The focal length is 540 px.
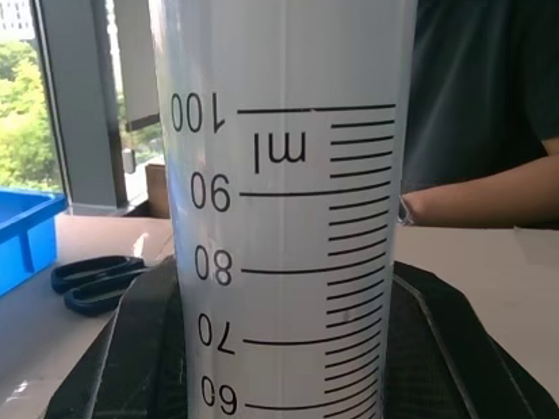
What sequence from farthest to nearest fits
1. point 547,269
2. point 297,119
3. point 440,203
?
point 440,203, point 547,269, point 297,119

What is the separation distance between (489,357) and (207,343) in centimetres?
3.6

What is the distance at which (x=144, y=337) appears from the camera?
68 millimetres

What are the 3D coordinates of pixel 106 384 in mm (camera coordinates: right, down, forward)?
(-21, 21, 61)

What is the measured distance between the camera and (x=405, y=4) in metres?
0.067

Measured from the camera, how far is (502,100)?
2.324 feet

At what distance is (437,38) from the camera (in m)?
0.732

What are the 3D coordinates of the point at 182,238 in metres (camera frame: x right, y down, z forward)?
(-0.014, 0.004, 0.074)

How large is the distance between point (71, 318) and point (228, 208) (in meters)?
0.389

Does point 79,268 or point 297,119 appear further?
point 79,268

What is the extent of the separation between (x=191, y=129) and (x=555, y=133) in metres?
0.708

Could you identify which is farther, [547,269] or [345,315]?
[547,269]

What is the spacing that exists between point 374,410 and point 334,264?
0.027m

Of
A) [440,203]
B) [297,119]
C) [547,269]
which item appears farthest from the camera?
[440,203]

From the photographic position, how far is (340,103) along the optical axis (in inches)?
2.51

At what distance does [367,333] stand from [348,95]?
0.032m

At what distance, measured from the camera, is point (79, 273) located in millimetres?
471

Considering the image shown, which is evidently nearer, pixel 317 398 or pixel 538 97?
pixel 317 398

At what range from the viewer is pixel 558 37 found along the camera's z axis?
26.40 inches

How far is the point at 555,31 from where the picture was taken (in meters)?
0.672

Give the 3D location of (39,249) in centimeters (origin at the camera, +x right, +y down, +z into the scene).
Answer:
(-22.5, 3.8, 48.4)

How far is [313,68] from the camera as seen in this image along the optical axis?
0.062 m
